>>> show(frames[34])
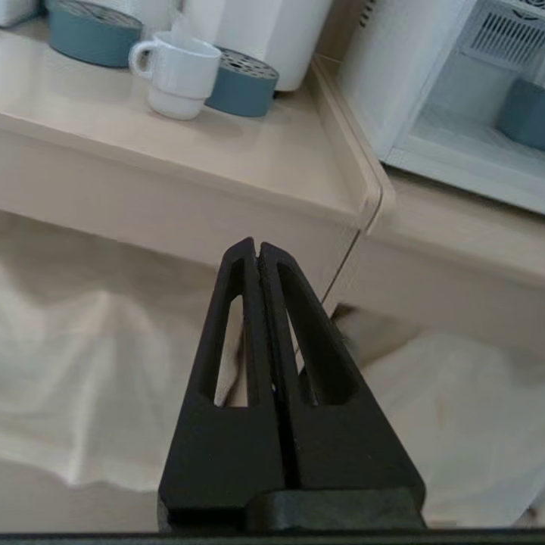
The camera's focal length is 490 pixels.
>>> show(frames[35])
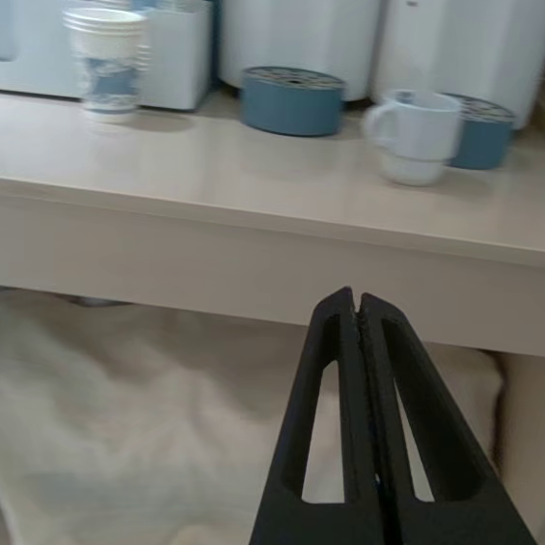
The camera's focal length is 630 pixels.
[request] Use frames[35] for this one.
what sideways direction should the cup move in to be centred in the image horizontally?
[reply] left
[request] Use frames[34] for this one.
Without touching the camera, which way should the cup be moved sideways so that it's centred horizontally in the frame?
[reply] right
